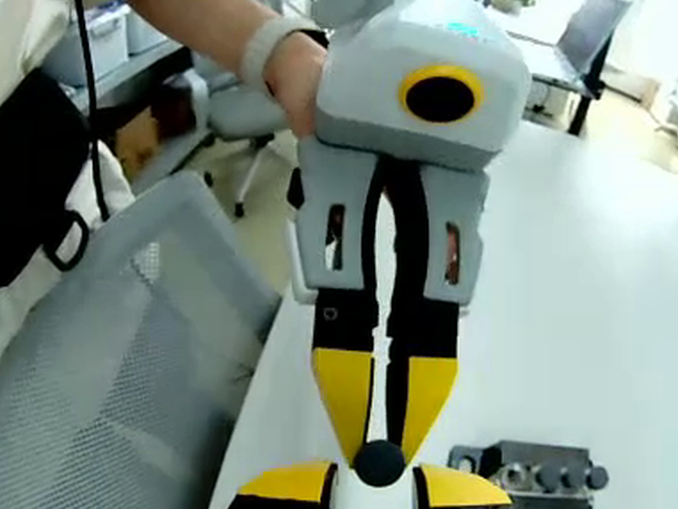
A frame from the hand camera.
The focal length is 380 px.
<question>The spot at pixel [96, 467] is how far from the camera?
Options: 21.0cm | 47.5cm | 31.6cm</question>
<answer>21.0cm</answer>
<question>how much farther is the spot at pixel [629, 269] compared to the spot at pixel [403, 440]
Options: 28.5cm | 16.1cm | 89.2cm | 50.5cm</question>
<answer>28.5cm</answer>
<question>Please give distance of the spot at pixel [613, 299] from the spot at pixel [403, 440].
Options: 40.3cm | 22.6cm</question>
<answer>40.3cm</answer>
<question>need distance the spot at pixel [488, 367] to the spot at pixel [367, 132]
Options: 18.7cm | 27.1cm</question>
<answer>27.1cm</answer>
<question>Give the depth of the spot at pixel [367, 132] relative to the camera.
Options: 26.9cm | 13.9cm</question>
<answer>13.9cm</answer>
<question>Q: distance between the spot at pixel [629, 269] and the spot at pixel [645, 56]?
Options: 992.0cm | 472.0cm | 2084.8cm | 4381.8cm</question>
<answer>472.0cm</answer>
<question>The spot at pixel [645, 56] vs the spot at pixel [488, 367], which is nearer the lens?
Options: the spot at pixel [645, 56] | the spot at pixel [488, 367]</question>
<answer>the spot at pixel [488, 367]</answer>
<question>how about the spot at pixel [613, 299], is it farther than 20cm from the camera
Options: Yes | No</question>
<answer>Yes</answer>
